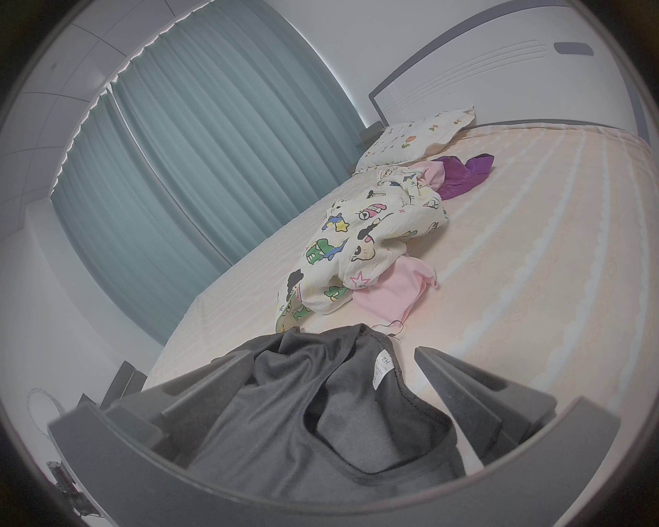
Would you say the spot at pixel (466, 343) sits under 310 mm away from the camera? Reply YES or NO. YES
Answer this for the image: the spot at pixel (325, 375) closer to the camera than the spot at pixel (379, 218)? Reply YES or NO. YES
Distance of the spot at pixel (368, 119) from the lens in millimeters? 1193 mm
